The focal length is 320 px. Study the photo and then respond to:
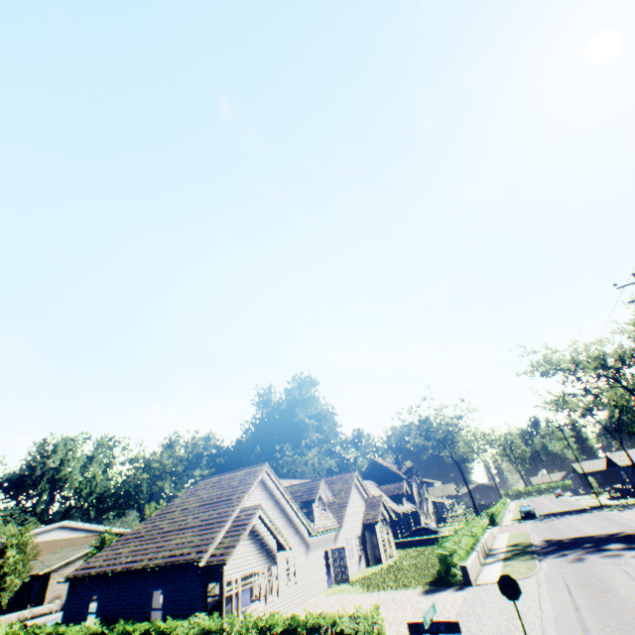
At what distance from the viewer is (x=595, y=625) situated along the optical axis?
415 inches

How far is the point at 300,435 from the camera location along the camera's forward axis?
237 ft

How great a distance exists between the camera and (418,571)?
22641 millimetres

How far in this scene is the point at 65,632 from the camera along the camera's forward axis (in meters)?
14.1

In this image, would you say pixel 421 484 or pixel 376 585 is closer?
pixel 376 585

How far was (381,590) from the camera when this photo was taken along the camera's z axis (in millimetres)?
19484

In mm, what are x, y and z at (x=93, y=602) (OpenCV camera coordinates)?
(-23981, 30575, 34031)

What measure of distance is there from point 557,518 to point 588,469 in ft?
171

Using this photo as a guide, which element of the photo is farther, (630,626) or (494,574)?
(494,574)

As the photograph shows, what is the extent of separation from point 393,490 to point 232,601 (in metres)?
30.2

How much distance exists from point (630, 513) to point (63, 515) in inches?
3597

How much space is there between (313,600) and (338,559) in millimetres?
4600

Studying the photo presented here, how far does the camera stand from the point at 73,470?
65875 millimetres

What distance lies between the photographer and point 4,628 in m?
16.0

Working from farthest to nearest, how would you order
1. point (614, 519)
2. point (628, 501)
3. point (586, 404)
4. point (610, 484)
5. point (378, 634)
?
1. point (610, 484)
2. point (586, 404)
3. point (628, 501)
4. point (614, 519)
5. point (378, 634)

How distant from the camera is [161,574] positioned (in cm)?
1559

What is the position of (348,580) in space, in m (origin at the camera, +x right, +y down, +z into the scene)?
(2.29, 19.28, 23.23)

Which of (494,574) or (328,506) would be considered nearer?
(494,574)

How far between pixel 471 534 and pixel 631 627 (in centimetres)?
1766

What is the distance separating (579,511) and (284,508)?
4559 cm

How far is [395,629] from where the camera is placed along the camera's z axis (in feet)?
43.0

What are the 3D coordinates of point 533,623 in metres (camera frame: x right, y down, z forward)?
(7.76, 11.00, 11.41)

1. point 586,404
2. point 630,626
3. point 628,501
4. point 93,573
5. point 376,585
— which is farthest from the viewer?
point 586,404
